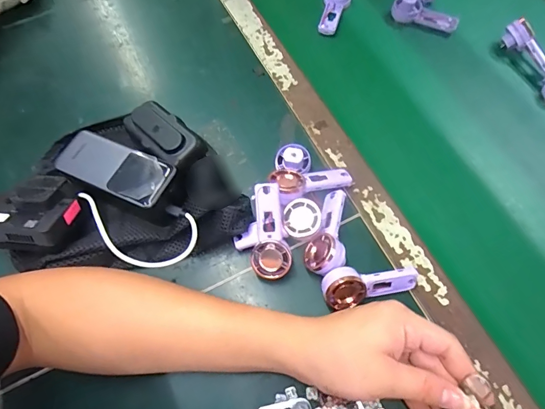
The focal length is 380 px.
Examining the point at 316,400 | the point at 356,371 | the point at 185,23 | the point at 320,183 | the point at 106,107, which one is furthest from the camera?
the point at 185,23

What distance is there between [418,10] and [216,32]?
0.29 m

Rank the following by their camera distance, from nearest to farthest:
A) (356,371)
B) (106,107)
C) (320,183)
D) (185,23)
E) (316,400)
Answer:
(356,371) < (316,400) < (320,183) < (106,107) < (185,23)

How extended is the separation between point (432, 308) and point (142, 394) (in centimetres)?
29.4

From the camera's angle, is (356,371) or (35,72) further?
(35,72)

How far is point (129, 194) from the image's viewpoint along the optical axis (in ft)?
1.19

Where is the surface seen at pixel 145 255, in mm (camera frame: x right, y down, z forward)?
(-132, 53, 391)

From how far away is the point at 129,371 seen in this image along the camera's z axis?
32.8 cm

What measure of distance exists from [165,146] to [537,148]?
489mm

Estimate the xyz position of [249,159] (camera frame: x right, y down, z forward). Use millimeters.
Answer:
(-28, -54, 449)

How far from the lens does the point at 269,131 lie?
1.529 ft

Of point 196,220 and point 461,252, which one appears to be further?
point 461,252

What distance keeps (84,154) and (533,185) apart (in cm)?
58.0

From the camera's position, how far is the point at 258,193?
36.4 centimetres

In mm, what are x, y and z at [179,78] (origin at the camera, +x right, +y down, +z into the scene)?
(-122, -166, 497)

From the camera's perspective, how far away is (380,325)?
0.30m

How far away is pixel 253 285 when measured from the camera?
0.39m

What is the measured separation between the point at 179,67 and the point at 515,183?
19.59 inches

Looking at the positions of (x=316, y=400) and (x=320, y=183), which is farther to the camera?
(x=320, y=183)

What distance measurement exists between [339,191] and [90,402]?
12.57 inches

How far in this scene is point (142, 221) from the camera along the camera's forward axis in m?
0.40

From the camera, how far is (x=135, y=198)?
35.8cm

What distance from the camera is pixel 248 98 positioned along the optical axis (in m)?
0.48
